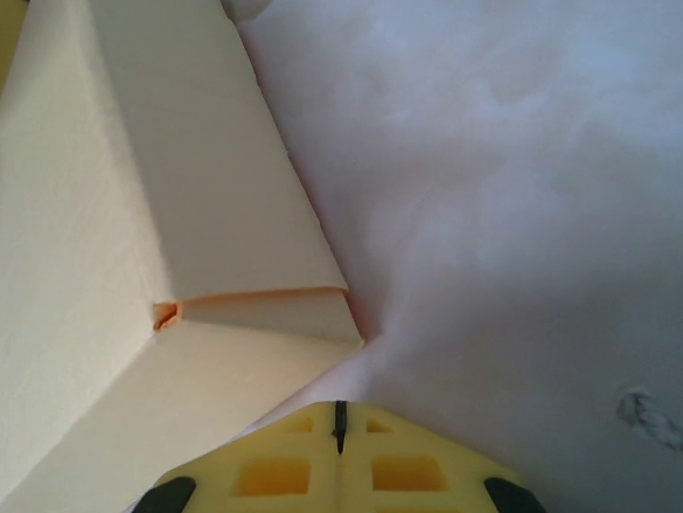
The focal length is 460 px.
Need depth of point (510, 361) from the camera. Answer in a sentence. -> The camera's distance to point (510, 361) comes out to 0.075 meters.
Need depth of the box at (119, 262) from the camera. Answer in a sentence. -> The camera's distance to the box at (119, 262) comes out to 0.077 meters.
Need depth of point (8, 44) from the camera. Answer in a sentence. -> The camera's distance to point (8, 44) comes out to 0.146 meters.
Need depth of point (617, 410) from the camera. Answer in a sentence. -> The camera's distance to point (617, 410) comes out to 0.065 meters.
Need depth of point (542, 73) from the camera. Answer in a sentence. -> The camera's distance to point (542, 73) comes out to 0.073 meters.
Need depth of point (232, 242) from the camera. Answer in a sentence. -> The camera's distance to point (232, 242) comes out to 0.080 meters.
What's the z-distance of point (86, 209) from the camera? Answer in a sentence. -> The image puts point (86, 209) at a depth of 0.086 meters.
